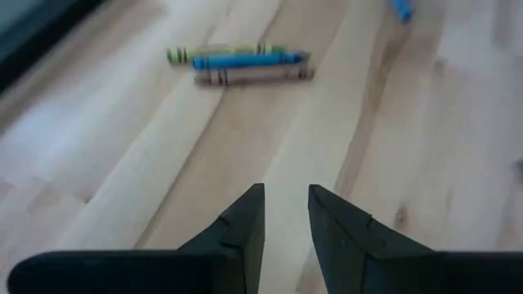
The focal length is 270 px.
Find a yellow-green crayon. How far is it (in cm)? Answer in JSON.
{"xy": [181, 55], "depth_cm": 20.3}
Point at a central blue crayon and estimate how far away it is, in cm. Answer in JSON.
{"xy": [243, 60], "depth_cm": 20.1}
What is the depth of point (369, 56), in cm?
22.5
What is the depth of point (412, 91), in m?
0.214
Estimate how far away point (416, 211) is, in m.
0.174
